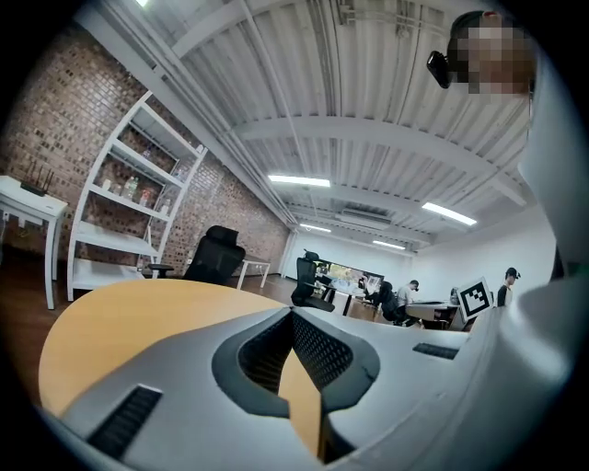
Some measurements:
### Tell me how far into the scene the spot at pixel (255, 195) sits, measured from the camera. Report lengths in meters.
Around 3.381m.

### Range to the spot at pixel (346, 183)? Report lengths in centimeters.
Around 273.0cm.

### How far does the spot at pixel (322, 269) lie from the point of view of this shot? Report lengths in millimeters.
Around 4500mm.

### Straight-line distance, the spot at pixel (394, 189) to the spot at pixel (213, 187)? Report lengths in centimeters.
Around 340.0cm.

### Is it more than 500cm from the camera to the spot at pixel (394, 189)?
No.

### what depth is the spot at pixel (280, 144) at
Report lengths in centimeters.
Around 220.6cm.

